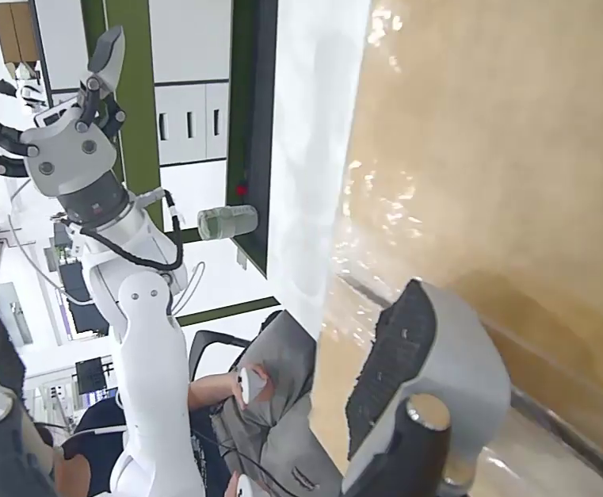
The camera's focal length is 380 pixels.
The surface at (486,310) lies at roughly 4 inches from the camera.
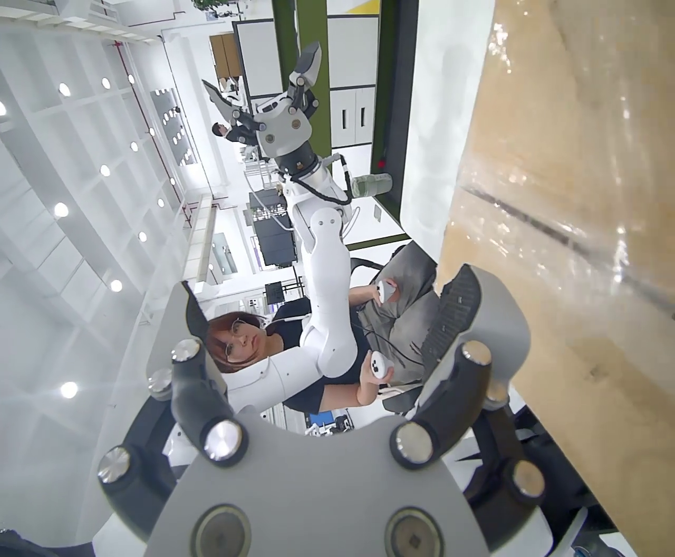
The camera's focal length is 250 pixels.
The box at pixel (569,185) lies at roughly 4 inches from the camera.
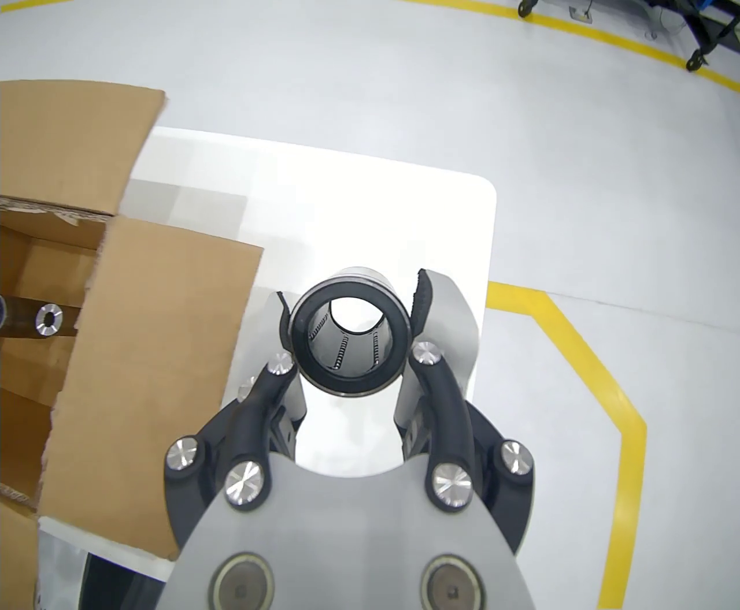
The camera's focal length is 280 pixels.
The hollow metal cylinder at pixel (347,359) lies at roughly 5 inches from the camera.
